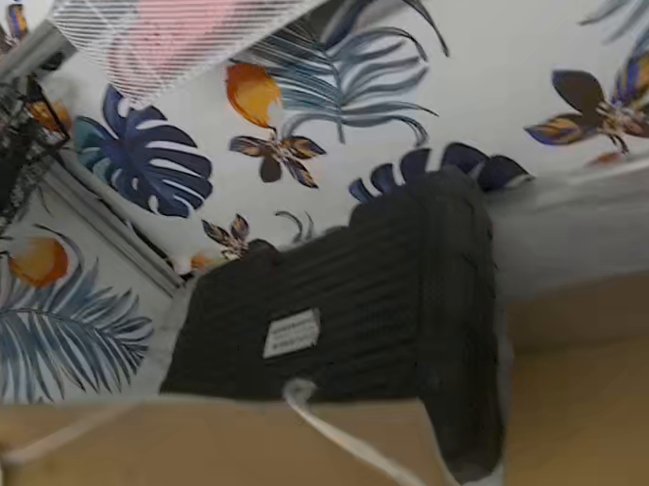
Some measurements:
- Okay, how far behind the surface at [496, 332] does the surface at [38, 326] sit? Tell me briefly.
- I'd say 12.0in.
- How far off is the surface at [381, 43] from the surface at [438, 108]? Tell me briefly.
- About 3.5in.
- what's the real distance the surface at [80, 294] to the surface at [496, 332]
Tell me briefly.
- The distance is about 24.9in.
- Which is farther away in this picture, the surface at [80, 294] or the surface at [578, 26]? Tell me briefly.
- the surface at [80, 294]
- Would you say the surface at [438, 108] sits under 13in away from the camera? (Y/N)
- N
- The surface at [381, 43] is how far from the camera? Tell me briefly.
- I'd estimate 24.1in.
